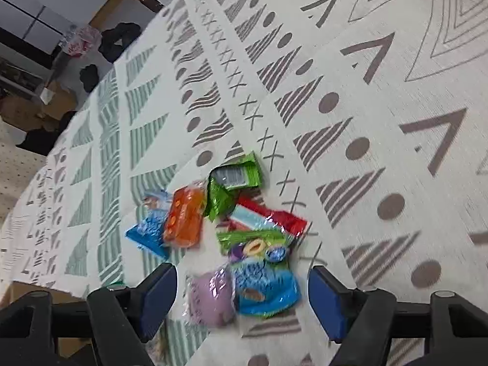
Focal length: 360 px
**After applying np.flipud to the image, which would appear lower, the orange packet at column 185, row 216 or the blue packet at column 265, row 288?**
the orange packet

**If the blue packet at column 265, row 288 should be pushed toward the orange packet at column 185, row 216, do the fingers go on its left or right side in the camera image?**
right

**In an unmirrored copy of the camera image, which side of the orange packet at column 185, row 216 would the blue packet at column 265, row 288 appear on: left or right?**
right

